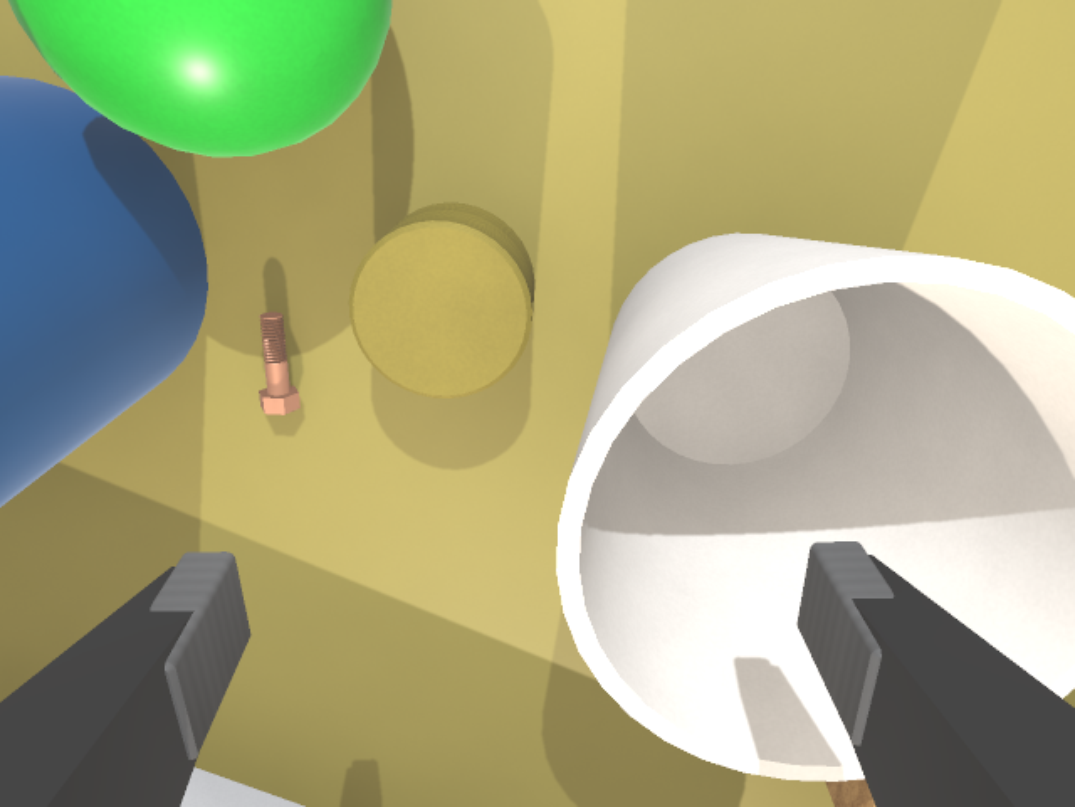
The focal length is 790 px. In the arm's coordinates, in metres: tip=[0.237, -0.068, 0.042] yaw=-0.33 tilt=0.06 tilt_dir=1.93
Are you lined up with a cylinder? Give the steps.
Cylinder: pixel (444, 301)
Going straight down, the gripper lands at: (538, 343)
Gap right in the image ~ -0.017 m
Gap up in the image ~ 0.015 m
Image right, in the arm's axes = (cos(yaw), sin(yaw)) = (cos(-0.33), sin(-0.33)) = (0.946, -0.324)
Image up, in the arm's axes = (-sin(yaw), cos(yaw)) = (0.324, 0.946)
Move = gap right * image right + gap up * image up = -0.017 * (0.946, -0.324) + 0.015 * (0.324, 0.946) = (-0.011, 0.020) m
New position = tip + move = (0.237, -0.068) + (-0.011, 0.020) = (0.226, -0.048) m
Distance to move = sqrt((-0.011)**2 + 0.020**2) = 0.023 m
Lined up (within 0.02 m)? 0.023 >= 0.02, so no
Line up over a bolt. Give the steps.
Bolt: pixel (276, 369)
Going straight down, the gripper lands at: (538, 343)
Gap right in the image ~ -0.057 m
Gap up in the image ~ -0.005 m
Image right, in the arm's axes = (cos(yaw), sin(yaw)) = (cos(-0.33), sin(-0.33)) = (0.946, -0.324)
Image up, in the arm's axes = (-sin(yaw), cos(yaw)) = (0.324, 0.946)
Move = gap right * image right + gap up * image up = -0.057 * (0.946, -0.324) + (-0.005) * (0.324, 0.946) = (-0.056, 0.014) m
New position = tip + move = (0.237, -0.068) + (-0.056, 0.014) = (0.181, -0.054) m
Distance to move = sqrt((-0.056)**2 + 0.014**2) = 0.058 m
Lined up before moving (within 0.02 m)? 0.058 >= 0.02, so no
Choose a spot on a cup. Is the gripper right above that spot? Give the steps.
Cup: pixel (805, 459)
Going straight down, the gripper lands at: (538, 343)
Gap right in the image ~ 0.059 m
Gap up in the image ~ -0.024 m
Image right, in the arm's axes = (cos(yaw), sin(yaw)) = (cos(-0.33), sin(-0.33)) = (0.946, -0.324)
Image up, in the arm's axes = (-sin(yaw), cos(yaw)) = (0.324, 0.946)
Move = gap right * image right + gap up * image up = 0.059 * (0.946, -0.324) + (-0.024) * (0.324, 0.946) = (0.048, -0.042) m
New position = tip + move = (0.237, -0.068) + (0.048, -0.042) = (0.285, -0.110) m
Distance to move = sqrt(0.048**2 + (-0.042)**2) = 0.064 m
Lined up (within 0.02 m)? 0.064 >= 0.02, so no
